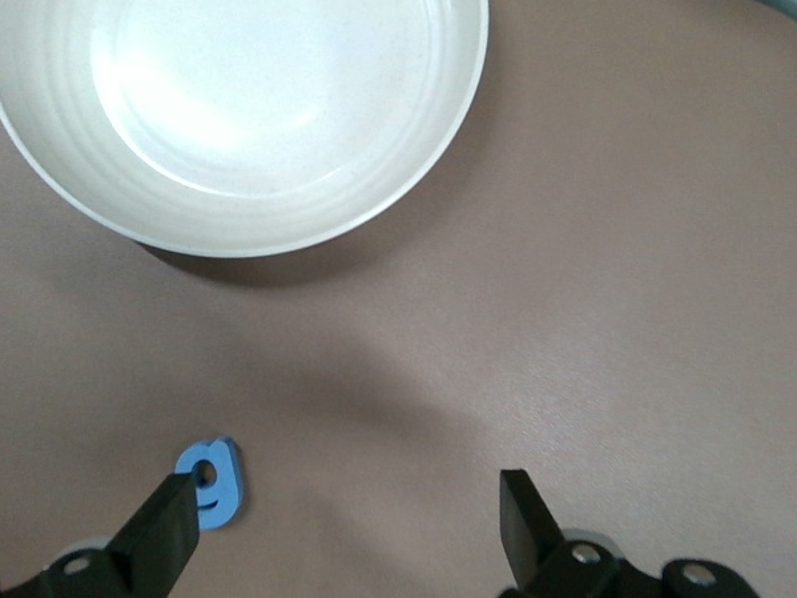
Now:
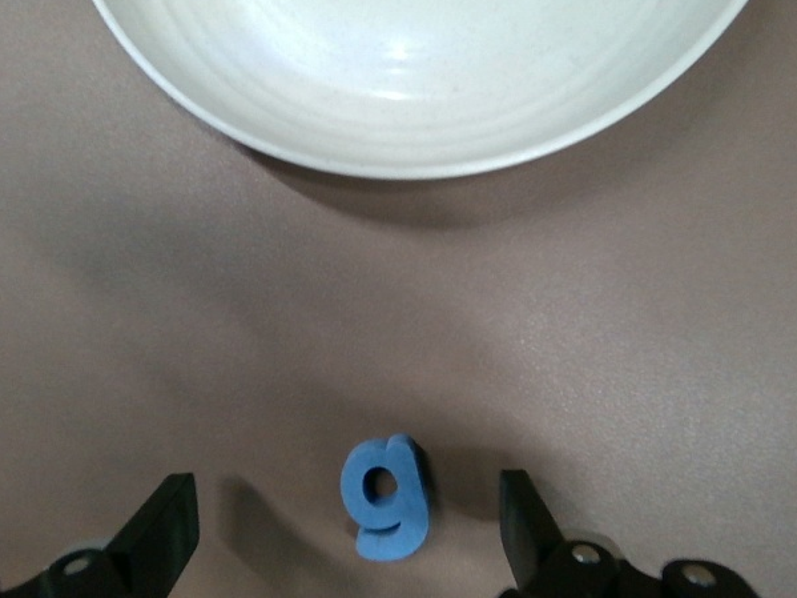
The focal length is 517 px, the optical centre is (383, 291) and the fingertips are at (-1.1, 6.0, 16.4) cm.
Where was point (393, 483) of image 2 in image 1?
[213, 471]
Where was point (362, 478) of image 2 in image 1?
[192, 467]
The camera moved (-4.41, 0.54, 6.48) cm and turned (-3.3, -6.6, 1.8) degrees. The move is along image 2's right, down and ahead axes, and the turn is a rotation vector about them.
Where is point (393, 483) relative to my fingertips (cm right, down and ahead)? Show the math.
Same point in image 1: (213, 471)
Lens distortion: small
With the camera's turn undone = (213, 471) rotated by (3.3, 6.6, -1.8) degrees = (284, 438)
Shift in x = 284 - 393 = -109 px
Pixels from centre = 284 - 383 = -99 px
Depth = (focal length * move right - pixels from centre * move ahead) / shift = (517 * (-4.41) - (-99) * 6.48) / (-109) = (-2279.97 - (-641.52)) / (-109) = -1638.45 / (-109) = 15.0 cm
Right of the camera = (x - centre x) * depth / focal length = (393 - 383) * 15.0 / 517 = 0.3 cm
Down from the camera = (y - centre y) * depth / focal length = (483 - 291) * 15.0 / 517 = 5.6 cm
From the fingertips = (right, down, depth) - fingertips = (0.3, 5.6, 15.0) - (-1.1, 6.0, 16.4) = (1.4, -0.4, -1.4) cm
Between the fingers? yes
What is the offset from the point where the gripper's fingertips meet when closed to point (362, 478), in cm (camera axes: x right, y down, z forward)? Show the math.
Same point in image 1: (192, 467)
Lens distortion: small
With the camera's turn undone = (192, 467) rotated by (3.3, 6.6, -1.8) degrees = (265, 434)
Shift in x = 265 - 362 = -97 px
Pixels from centre = 265 - 383 = -118 px
Depth = (focal length * move right - pixels from centre * move ahead) / shift = (517 * (-4.41) - (-118) * 6.48) / (-97) = (-2279.97 - (-764.64)) / (-97) = -1515.33 / (-97) = 15.6 cm
Right of the camera = (x - centre x) * depth / focal length = (362 - 383) * 15.6 / 517 = -0.6 cm
Down from the camera = (y - centre y) * depth / focal length = (478 - 291) * 15.6 / 517 = 5.6 cm
From the fingertips = (right, down, depth) - fingertips = (-0.6, 5.6, 15.6) - (-1.1, 6.0, 16.4) = (0.5, -0.4, -0.8) cm
Between the fingers? yes
